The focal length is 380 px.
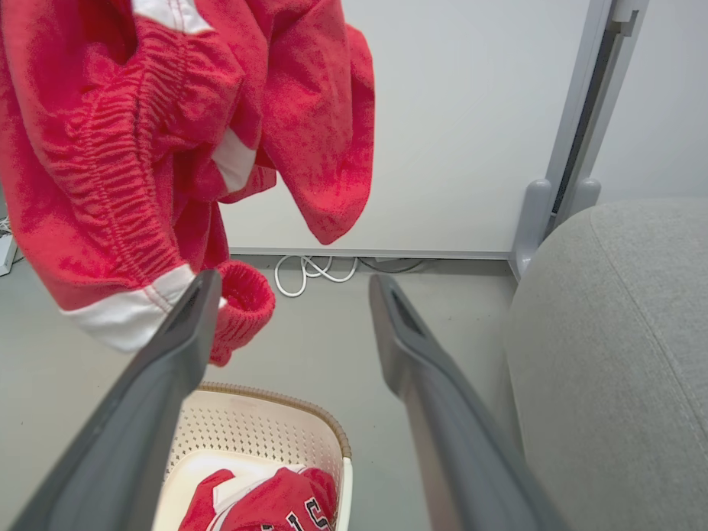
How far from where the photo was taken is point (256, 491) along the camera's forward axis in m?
0.410

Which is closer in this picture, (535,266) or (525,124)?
(535,266)

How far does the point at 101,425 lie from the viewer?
0.187 feet

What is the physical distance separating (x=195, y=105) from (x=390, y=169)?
0.642 metres

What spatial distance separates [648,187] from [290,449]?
758 mm

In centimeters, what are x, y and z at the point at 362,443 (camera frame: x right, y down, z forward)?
(1.2, 27.7, 58.6)

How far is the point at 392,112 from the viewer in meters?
0.663

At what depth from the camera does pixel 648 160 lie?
693 millimetres

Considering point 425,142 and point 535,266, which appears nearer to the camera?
point 535,266

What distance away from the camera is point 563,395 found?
1.219ft

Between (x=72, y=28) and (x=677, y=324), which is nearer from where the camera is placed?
(x=72, y=28)

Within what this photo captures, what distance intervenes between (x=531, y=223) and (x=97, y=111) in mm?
802

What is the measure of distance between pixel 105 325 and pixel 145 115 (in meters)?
0.066

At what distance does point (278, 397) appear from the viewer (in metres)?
0.463

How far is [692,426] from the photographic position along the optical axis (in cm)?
25.2

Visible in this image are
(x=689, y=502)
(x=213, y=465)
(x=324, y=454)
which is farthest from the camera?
(x=213, y=465)

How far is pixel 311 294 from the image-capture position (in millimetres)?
856

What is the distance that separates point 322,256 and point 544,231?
0.485 meters

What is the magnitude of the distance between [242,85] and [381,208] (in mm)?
671

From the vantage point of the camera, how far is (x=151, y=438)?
61 mm

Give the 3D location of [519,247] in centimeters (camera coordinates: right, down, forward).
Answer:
(33.3, -3.8, 81.3)

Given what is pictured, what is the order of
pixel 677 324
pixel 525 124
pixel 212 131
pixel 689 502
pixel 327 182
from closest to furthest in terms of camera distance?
pixel 212 131, pixel 327 182, pixel 689 502, pixel 677 324, pixel 525 124

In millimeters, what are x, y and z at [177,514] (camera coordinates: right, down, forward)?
(-243, 347, 481)
